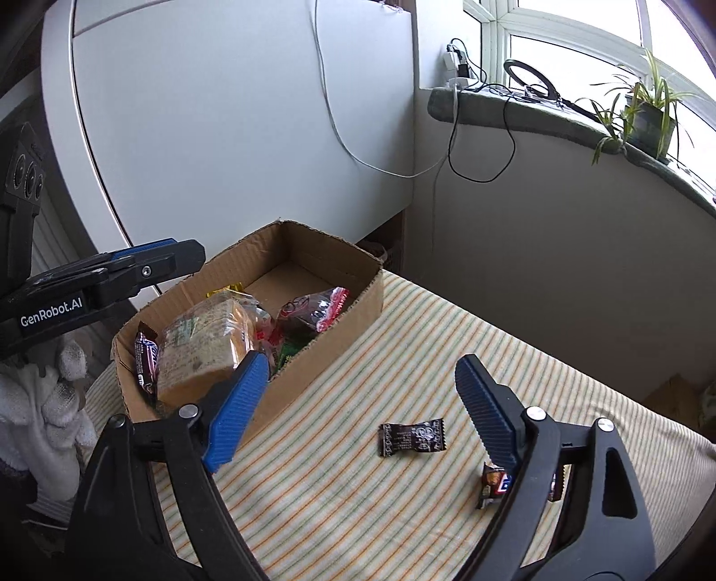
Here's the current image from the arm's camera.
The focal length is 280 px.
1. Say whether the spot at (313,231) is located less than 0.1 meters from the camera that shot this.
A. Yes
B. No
B.
